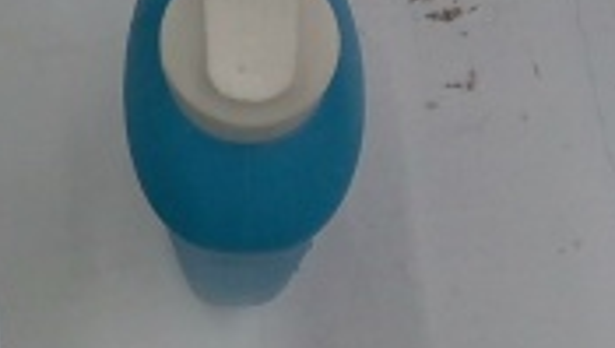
From the lens, the spot at [272, 304] is about thirty-two centimetres away.
The camera depth at the spot at [412, 240] is thirty-three centimetres.
The extra depth of the spot at [549, 96] over the bottle at [247, 103] is twenty-two centimetres.
From where the picture was taken, the spot at [377, 279] is about thirty-two centimetres away.
The estimated depth of the spot at [412, 318] from the camera is thirty-two centimetres.
The camera depth at the spot at [374, 117] is thirty-four centimetres.
The distance from the camera to the spot at [549, 279] comes out to thirty-three centimetres.
